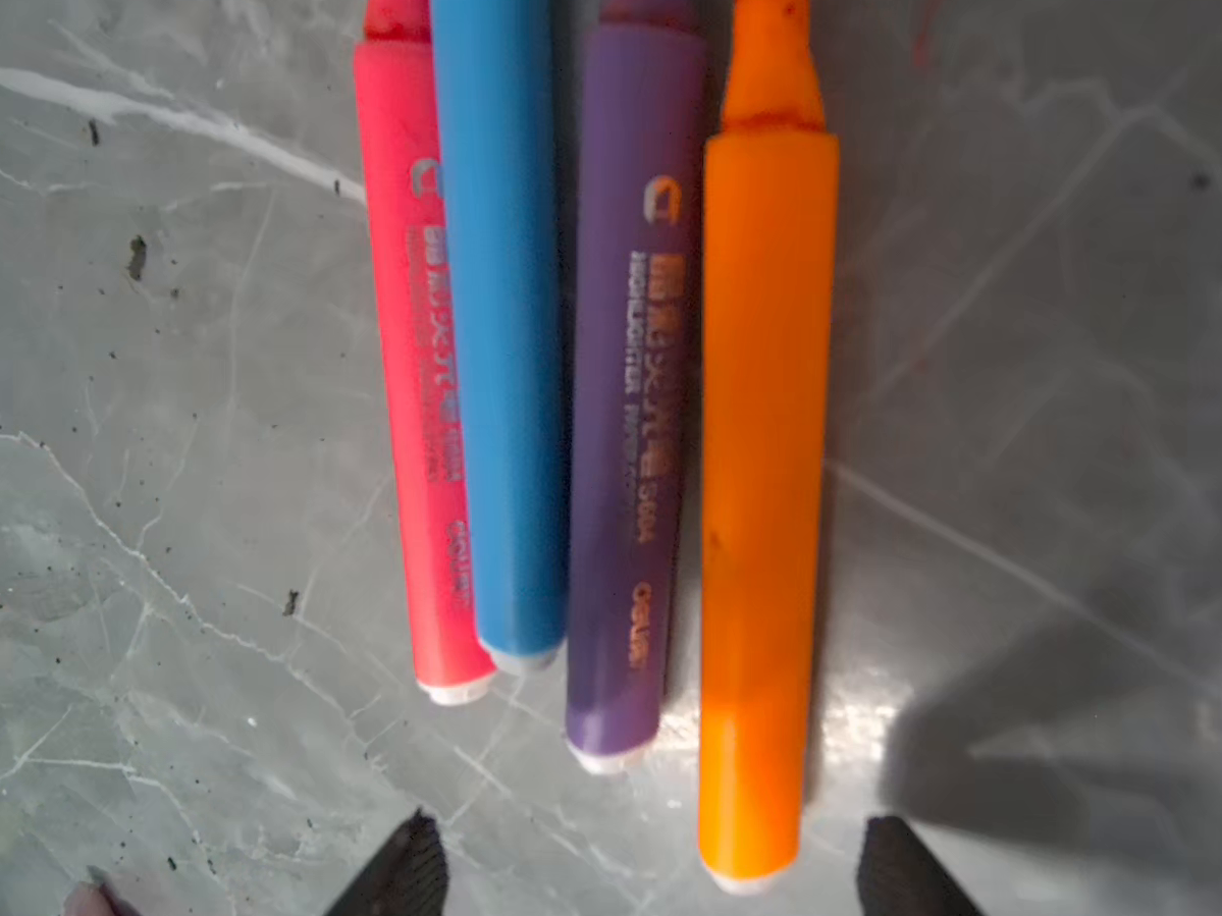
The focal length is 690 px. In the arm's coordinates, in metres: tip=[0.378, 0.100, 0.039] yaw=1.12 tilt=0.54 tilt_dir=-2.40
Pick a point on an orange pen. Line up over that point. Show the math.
Orange pen: pixel (774, 153)
Spot straight below the gripper: (676, 794)
Gap right in the picture ≈ 0.012 m
Gap up in the picture ≈ 0.083 m
Picture right, in the arm's axes = (cos(yaw), sin(yaw)) = (cos(1.12), sin(1.12)) = (0.436, 0.900)
Picture up, in the arm's axes = (-sin(yaw), cos(yaw)) = (-0.900, 0.436)
Move = gap right · picture right + gap up · picture up = 0.012 · (0.436, 0.900) + 0.083 · (-0.900, 0.436) = (-0.069, 0.047) m
Goal = tip + move = (0.378, 0.100) + (-0.069, 0.047) = (0.309, 0.147) m
Length of the move = √((-0.069)² + 0.047²) = 0.083 m
Lined up already (within 0.02 m)? 0.083 ≥ 0.02, so no
